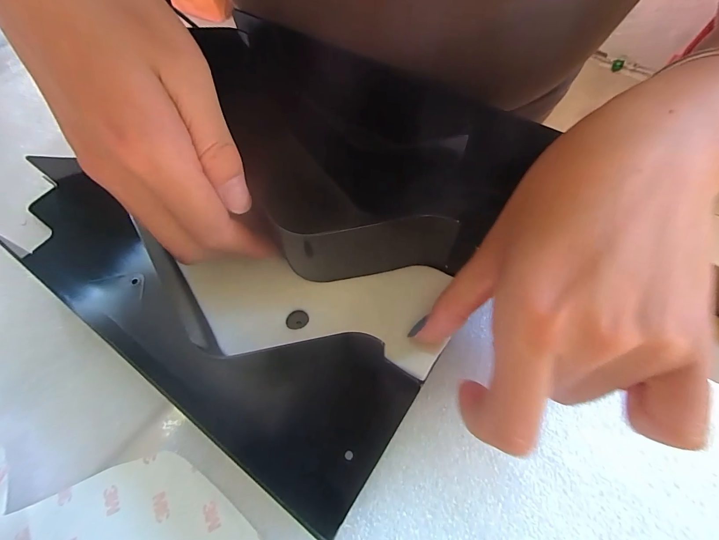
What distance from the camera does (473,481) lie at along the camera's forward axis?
5.44 inches

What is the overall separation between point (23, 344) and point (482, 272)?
22.9 cm

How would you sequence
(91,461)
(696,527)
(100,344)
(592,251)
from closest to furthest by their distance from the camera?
(592,251) → (696,527) → (91,461) → (100,344)

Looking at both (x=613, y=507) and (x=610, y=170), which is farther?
(x=613, y=507)

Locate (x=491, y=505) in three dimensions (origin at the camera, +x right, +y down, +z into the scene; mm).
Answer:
(53, 94, 134)

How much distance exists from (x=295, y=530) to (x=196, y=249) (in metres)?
0.123

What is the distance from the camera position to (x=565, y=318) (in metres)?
0.100

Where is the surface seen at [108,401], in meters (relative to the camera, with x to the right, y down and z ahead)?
(-0.121, 0.063, 0.162)

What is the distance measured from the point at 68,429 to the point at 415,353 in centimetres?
16.2

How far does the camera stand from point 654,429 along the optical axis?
10.7cm

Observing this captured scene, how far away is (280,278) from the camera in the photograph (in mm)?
177

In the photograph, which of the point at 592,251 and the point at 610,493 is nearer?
the point at 592,251

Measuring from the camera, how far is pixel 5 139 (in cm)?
24.4

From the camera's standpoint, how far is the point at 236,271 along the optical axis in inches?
6.88

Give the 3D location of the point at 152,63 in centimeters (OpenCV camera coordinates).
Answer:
(-7.0, -7.0, 11.3)

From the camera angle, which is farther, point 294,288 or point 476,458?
point 294,288

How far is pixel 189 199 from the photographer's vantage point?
13.1 centimetres

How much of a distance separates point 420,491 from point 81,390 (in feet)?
0.541

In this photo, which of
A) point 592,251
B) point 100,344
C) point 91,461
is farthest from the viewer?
point 100,344

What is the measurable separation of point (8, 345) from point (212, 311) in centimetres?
11.2

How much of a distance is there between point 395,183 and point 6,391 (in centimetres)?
22.3

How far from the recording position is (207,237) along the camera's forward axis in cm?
14.3

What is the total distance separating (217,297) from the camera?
0.167 m
